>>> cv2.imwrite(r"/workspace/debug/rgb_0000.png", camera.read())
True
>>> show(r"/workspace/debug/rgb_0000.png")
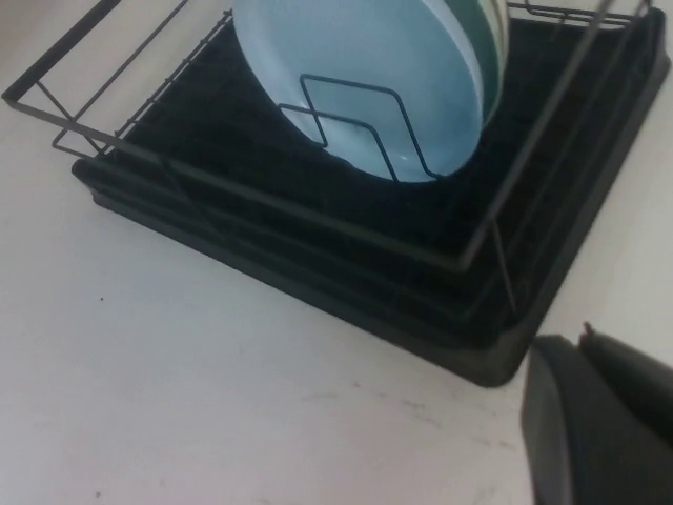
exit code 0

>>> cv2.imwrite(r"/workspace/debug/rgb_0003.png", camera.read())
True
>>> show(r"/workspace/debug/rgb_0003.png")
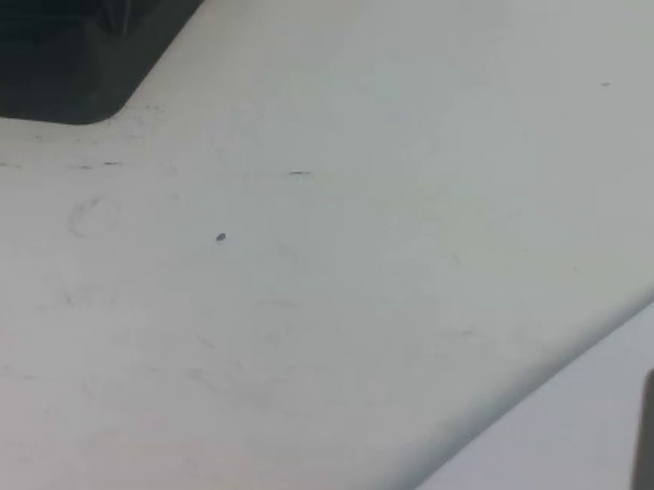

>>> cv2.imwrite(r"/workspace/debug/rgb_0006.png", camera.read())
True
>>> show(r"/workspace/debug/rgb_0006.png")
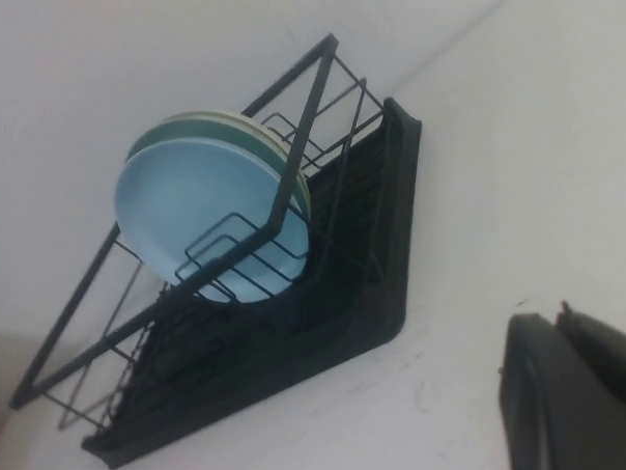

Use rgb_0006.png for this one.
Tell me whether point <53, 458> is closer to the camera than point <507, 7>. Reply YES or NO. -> NO
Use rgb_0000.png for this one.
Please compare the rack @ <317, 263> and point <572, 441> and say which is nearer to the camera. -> point <572, 441>
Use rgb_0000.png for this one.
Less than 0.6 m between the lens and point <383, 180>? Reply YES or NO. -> YES
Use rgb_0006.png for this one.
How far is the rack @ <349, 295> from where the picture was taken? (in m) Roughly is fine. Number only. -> 0.47
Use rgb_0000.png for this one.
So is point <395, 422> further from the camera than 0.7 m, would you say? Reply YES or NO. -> NO
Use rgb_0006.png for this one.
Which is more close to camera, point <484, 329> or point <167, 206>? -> point <484, 329>
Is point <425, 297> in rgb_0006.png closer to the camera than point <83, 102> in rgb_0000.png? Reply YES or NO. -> YES
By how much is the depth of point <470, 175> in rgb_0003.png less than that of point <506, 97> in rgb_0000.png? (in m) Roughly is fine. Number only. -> 0.12
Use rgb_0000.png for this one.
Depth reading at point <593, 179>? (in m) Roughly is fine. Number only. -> 0.43
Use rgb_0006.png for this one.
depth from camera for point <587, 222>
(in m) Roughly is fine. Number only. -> 0.40
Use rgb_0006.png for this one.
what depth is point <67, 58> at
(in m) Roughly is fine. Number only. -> 0.80
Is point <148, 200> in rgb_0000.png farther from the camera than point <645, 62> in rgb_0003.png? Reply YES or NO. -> YES
